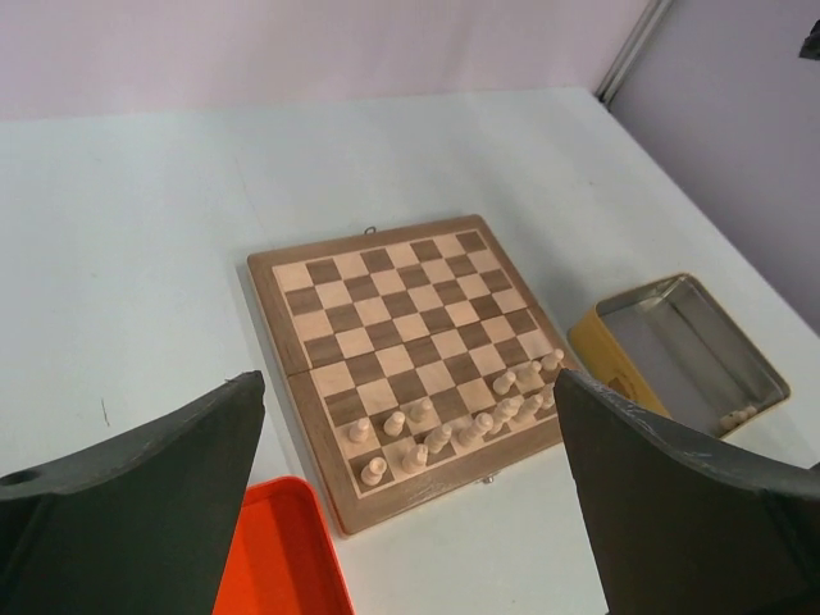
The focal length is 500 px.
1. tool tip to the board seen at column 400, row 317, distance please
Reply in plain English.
The straight-line distance between the gripper tips and the board seen at column 400, row 317 is 36.1cm.
